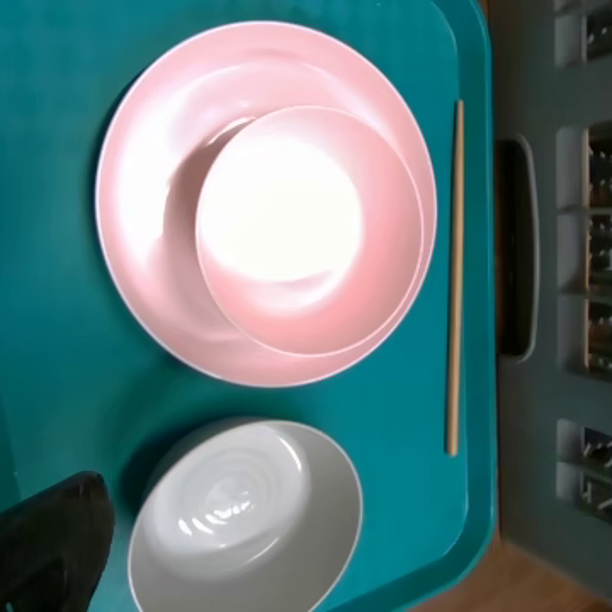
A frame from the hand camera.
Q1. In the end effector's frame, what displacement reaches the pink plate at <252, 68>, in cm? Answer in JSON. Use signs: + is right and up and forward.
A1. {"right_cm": -6.4, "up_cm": 5.8, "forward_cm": 23.5}

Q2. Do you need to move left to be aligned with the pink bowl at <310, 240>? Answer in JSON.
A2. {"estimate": true}

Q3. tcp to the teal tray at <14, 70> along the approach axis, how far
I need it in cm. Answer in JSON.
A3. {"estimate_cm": 18.8}

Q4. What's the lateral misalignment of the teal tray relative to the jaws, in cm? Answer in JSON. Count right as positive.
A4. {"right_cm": -15.8}

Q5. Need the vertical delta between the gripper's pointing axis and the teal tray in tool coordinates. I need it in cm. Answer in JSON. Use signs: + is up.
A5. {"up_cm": 6.0}

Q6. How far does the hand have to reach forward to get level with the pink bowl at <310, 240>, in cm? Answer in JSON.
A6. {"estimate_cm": 22.6}

